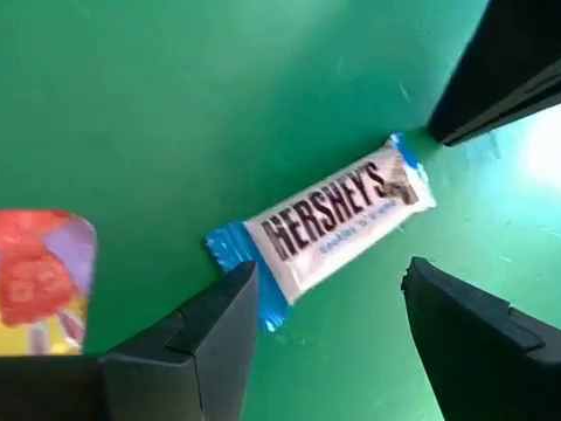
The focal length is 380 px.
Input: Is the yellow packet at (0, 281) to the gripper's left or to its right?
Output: left
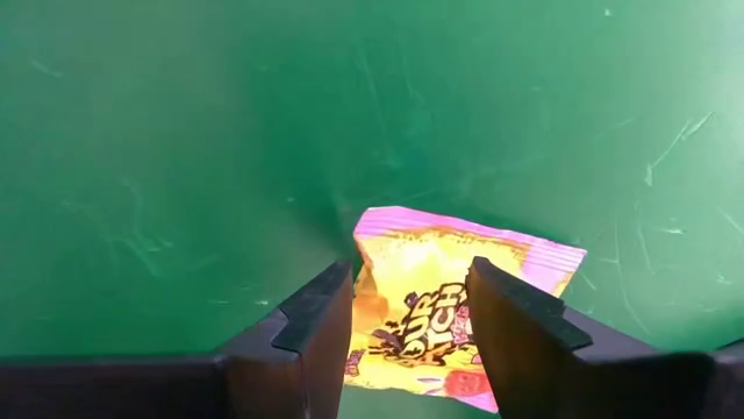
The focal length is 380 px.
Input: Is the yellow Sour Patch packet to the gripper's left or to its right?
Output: right
